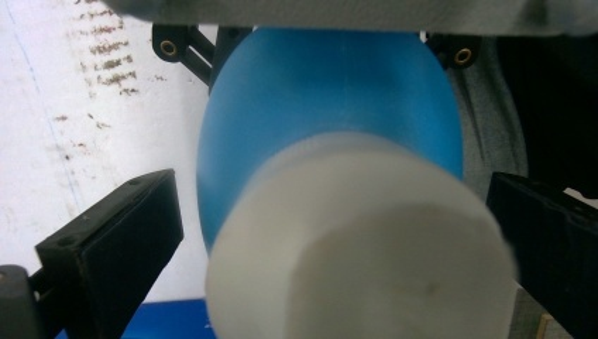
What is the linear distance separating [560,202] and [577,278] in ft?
0.055

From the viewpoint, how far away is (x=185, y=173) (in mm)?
254

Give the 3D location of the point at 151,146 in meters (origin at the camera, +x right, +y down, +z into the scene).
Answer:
(-0.119, -0.019, 0.247)

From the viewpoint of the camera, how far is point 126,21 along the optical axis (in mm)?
220

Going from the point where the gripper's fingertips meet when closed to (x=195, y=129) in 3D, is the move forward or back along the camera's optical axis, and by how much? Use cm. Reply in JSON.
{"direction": "forward", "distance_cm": 13.1}

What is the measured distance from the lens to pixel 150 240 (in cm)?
7.8

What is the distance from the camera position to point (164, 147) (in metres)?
0.248

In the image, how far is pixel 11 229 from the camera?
0.264 meters

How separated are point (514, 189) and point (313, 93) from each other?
0.196ft

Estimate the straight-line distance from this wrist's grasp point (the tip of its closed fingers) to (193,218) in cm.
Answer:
18.7

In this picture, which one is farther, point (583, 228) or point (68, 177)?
point (68, 177)

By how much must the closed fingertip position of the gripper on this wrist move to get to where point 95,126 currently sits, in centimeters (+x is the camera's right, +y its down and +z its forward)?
(-17.1, -4.2, 12.7)

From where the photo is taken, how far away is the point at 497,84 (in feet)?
1.156

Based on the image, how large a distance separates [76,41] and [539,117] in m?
0.444

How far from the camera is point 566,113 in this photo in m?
0.309

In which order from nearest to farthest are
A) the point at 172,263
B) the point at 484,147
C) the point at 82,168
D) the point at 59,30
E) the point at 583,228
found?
1. the point at 583,228
2. the point at 59,30
3. the point at 82,168
4. the point at 172,263
5. the point at 484,147

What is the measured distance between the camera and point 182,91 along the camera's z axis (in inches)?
9.27

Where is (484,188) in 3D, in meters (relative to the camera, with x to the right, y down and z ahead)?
(0.236, 0.024, 0.387)

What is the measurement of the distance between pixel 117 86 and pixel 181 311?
200mm

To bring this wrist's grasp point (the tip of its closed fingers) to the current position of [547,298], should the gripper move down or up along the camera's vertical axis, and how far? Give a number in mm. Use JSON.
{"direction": "down", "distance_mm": 24}

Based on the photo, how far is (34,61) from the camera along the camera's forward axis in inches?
8.88

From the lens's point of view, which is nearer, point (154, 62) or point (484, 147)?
point (154, 62)

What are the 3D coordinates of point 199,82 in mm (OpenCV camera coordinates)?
(-76, -66, 233)

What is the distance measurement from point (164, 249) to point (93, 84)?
20.8 centimetres

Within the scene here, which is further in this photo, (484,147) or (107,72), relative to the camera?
(484,147)

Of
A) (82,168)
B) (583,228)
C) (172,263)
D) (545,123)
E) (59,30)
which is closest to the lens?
(583,228)
